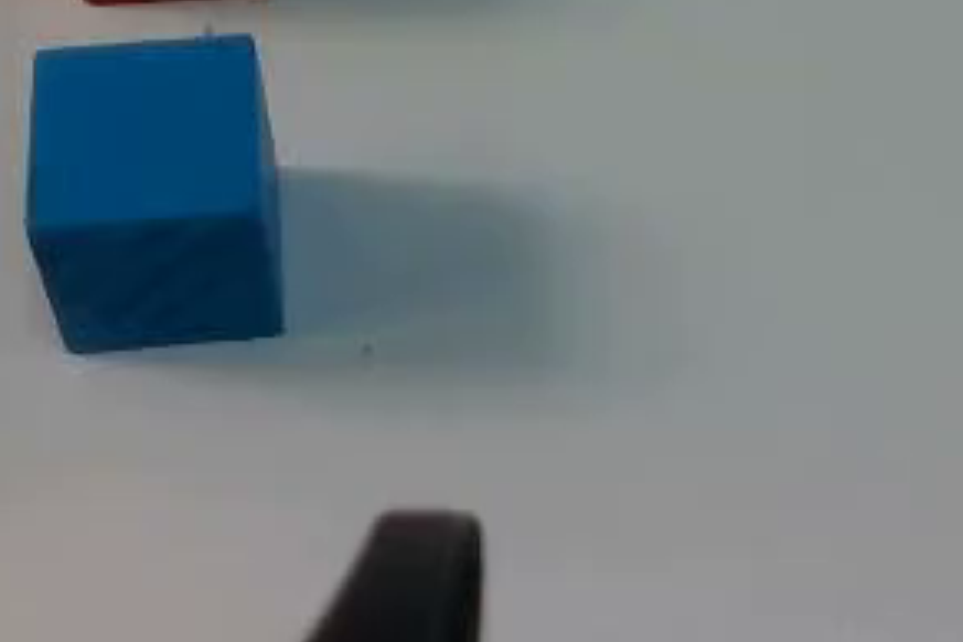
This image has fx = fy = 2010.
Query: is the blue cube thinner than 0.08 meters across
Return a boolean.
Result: true
